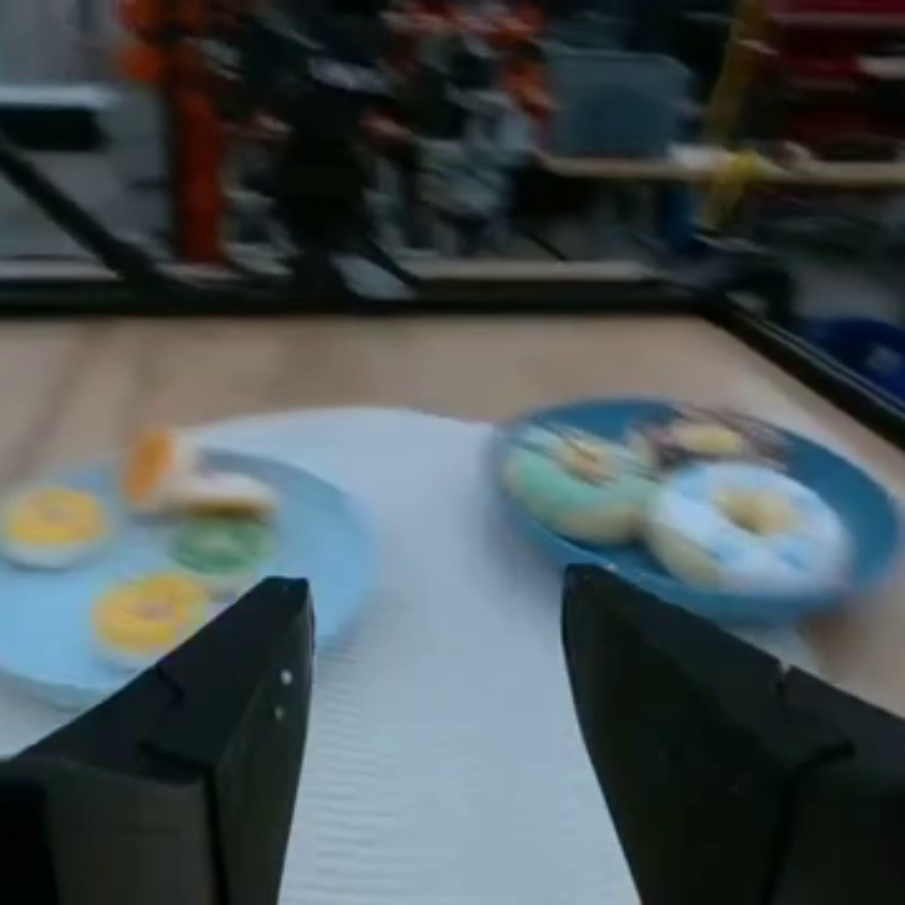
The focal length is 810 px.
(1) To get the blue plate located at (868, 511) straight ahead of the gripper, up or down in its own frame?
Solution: Down.
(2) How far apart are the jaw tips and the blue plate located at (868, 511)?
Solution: 369 millimeters.
